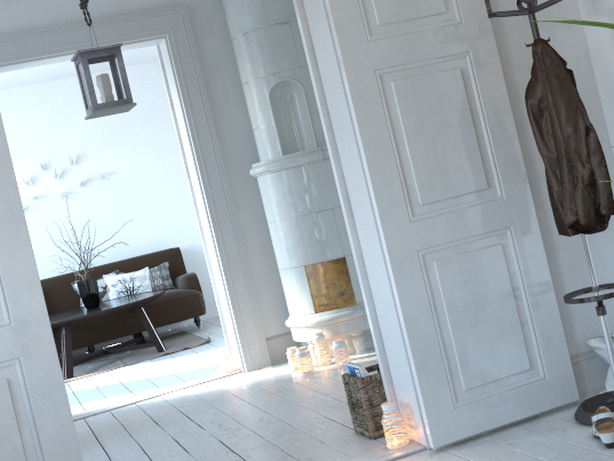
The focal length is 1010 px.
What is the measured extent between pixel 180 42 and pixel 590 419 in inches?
159

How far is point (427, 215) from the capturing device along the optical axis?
3943 mm

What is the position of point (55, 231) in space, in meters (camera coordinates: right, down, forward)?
(-2.58, 0.01, 10.42)

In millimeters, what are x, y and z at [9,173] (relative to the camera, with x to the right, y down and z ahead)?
(-1022, -197, 3487)

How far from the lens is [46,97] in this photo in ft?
34.2

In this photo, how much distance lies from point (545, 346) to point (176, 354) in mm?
5051

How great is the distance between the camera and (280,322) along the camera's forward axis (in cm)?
699

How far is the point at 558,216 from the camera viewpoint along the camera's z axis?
382 centimetres

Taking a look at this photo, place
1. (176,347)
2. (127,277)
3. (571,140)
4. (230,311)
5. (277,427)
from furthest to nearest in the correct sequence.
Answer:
(127,277) > (176,347) > (230,311) > (277,427) > (571,140)

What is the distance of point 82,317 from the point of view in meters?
8.60

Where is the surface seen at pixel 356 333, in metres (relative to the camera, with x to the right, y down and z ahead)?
(0.31, 0.65, 6.48)

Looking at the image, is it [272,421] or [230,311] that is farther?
[230,311]

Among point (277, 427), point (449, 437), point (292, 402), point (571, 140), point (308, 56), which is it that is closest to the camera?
point (571, 140)

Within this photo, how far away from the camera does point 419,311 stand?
392 centimetres

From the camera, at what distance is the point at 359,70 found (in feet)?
12.7

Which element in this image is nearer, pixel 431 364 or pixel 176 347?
pixel 431 364

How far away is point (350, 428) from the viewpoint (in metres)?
4.66

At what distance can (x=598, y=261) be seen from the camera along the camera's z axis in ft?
14.0

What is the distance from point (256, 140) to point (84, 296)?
3222mm

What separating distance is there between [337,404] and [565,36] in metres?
2.16

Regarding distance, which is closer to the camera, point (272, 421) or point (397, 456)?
point (397, 456)

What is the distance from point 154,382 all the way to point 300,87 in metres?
2.43

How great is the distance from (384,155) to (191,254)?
23.4ft
